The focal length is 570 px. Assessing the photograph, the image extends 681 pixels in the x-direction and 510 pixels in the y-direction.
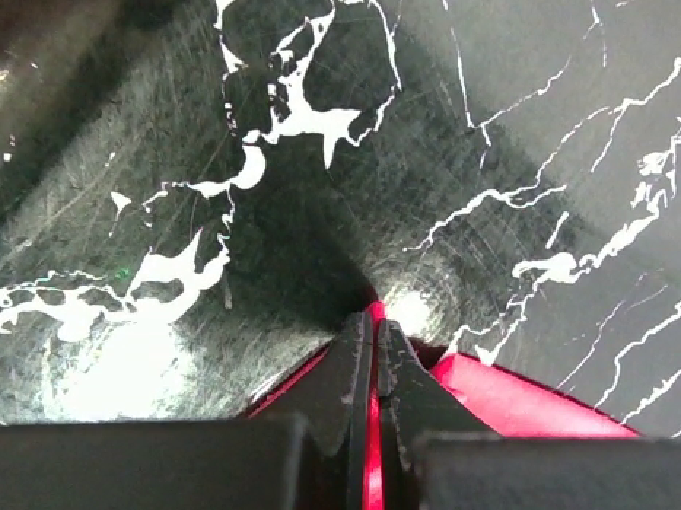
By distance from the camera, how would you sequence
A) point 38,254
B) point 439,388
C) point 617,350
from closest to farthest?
point 439,388
point 38,254
point 617,350

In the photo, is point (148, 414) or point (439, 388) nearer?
point (439, 388)

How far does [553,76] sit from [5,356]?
0.146 m

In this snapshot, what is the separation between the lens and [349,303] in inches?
5.90

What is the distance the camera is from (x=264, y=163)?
0.429 ft

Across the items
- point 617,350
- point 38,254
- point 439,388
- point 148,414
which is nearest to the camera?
point 439,388

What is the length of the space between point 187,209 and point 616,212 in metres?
0.117

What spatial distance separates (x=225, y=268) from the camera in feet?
0.453

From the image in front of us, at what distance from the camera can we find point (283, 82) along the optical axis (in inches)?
4.91

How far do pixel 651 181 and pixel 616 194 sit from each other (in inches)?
0.47

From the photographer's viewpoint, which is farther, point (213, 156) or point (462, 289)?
point (462, 289)

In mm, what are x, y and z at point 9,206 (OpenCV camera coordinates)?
(-68, -10, 122)

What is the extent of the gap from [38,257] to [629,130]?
15.0cm

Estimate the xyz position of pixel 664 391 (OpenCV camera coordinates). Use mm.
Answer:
(115, 49, 193)

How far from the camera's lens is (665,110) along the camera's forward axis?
0.491 feet

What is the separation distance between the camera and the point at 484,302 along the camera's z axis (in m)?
0.160

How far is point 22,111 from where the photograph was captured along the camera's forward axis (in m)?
0.116

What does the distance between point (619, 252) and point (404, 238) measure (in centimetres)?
7.0

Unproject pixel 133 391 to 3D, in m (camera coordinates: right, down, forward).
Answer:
(-0.051, 0.034, 0.145)

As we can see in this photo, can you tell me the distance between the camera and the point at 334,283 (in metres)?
0.146

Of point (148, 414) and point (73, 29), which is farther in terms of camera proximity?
point (148, 414)

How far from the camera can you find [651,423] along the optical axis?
0.198m

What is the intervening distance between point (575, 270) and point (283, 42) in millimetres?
104
